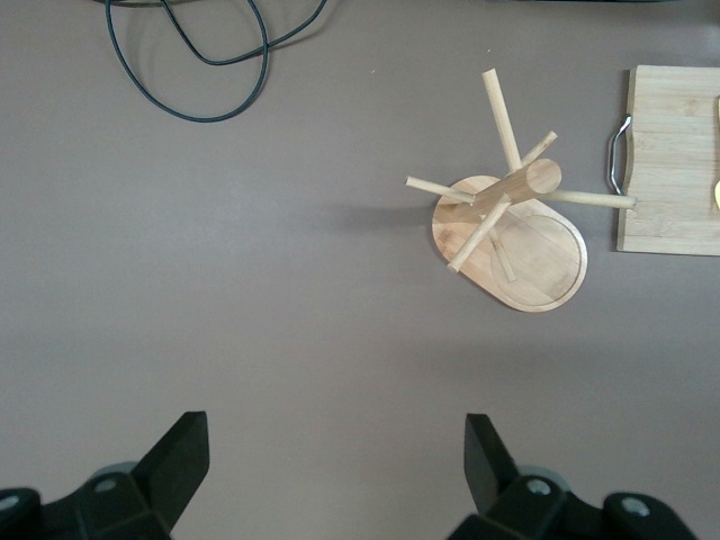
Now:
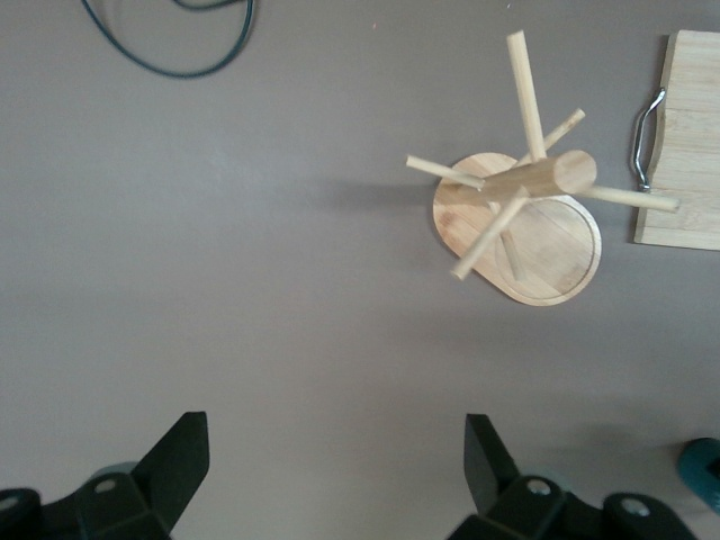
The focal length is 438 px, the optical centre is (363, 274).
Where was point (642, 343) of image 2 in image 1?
[633, 344]
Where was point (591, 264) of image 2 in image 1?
[579, 272]
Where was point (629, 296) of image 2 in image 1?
[617, 300]
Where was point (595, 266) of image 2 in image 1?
[583, 273]
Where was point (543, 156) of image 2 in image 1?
[520, 167]
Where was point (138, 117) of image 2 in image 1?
[167, 156]
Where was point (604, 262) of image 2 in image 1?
[591, 270]
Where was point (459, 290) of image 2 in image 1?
[460, 301]
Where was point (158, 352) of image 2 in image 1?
[182, 369]
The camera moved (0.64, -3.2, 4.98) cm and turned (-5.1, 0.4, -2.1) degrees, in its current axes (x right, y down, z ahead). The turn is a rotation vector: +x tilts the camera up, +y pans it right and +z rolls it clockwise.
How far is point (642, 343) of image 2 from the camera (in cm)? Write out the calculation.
Same point in image 1: (633, 344)
Lens distortion: small
With the camera's turn undone = (633, 344) rotated by (5.1, -0.4, 2.1) degrees = (624, 314)
Disparity in y = 314 - 343 = -29 px
Pixels from centre = 314 - 274 = 40 px
Depth = (focal length * move down - pixels from centre * move ahead) / disparity = (438 * (-3.2) - 40 * 4.98) / (-29) = (-1401.6 - 199.2) / (-29) = -1600.8 / (-29) = 55.2 cm
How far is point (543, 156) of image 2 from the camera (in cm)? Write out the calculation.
Same point in image 1: (520, 167)
Lens distortion: small
With the camera's turn undone = (520, 167) rotated by (5.1, -0.4, 2.1) degrees = (525, 131)
Disparity in y = 131 - 156 = -25 px
Pixels from centre = 131 - 274 = -143 px
Depth = (focal length * move down - pixels from centre * move ahead) / disparity = (438 * (-3.2) - (-143) * 4.98) / (-25) = (-1401.6 - (-712.14)) / (-25) = -689.46 / (-25) = 27.6 cm
